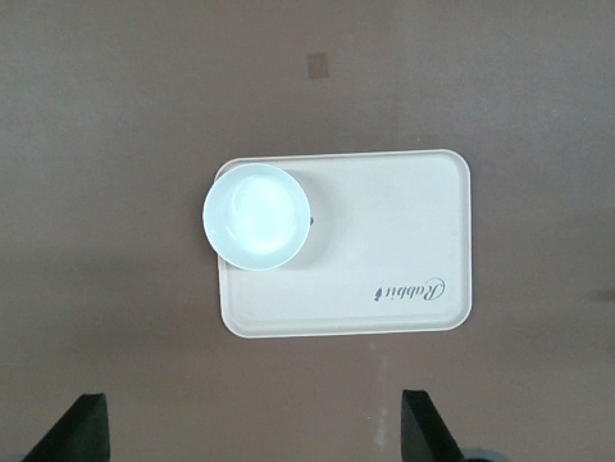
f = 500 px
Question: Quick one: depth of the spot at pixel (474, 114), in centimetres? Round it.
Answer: 59 centimetres

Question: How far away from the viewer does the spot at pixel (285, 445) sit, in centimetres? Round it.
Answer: 64 centimetres

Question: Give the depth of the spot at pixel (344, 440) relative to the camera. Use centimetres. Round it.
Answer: 64 centimetres

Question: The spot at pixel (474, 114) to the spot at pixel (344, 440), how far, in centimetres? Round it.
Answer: 43 centimetres

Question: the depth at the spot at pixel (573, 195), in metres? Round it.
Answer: 0.61 metres

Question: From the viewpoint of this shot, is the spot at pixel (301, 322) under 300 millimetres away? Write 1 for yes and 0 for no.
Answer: 0

